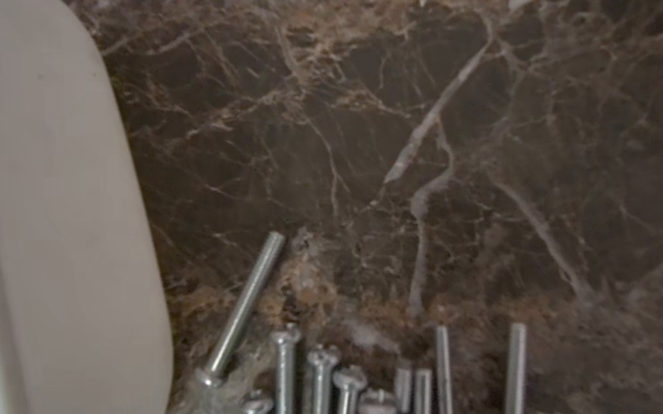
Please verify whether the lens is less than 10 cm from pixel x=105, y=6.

no

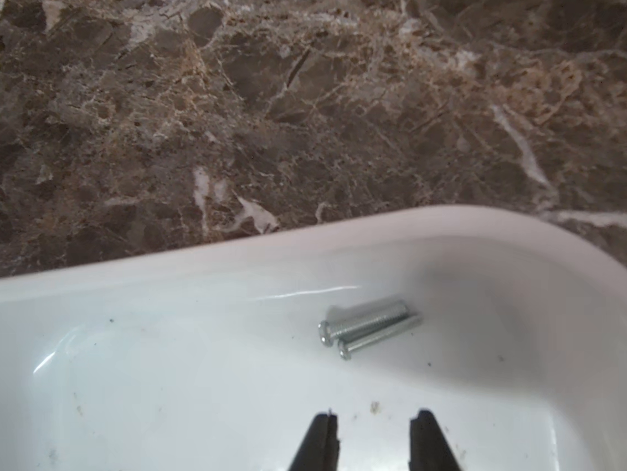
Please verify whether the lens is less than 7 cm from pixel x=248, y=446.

no

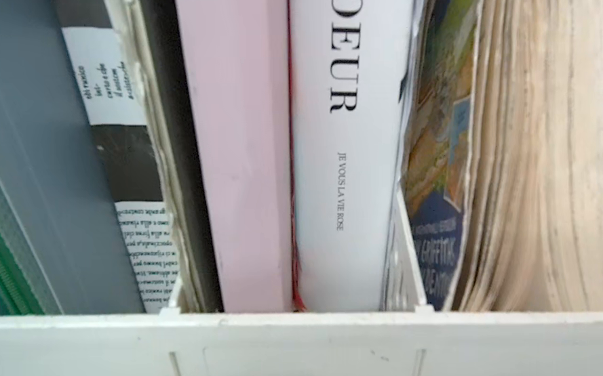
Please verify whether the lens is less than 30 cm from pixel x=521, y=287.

yes

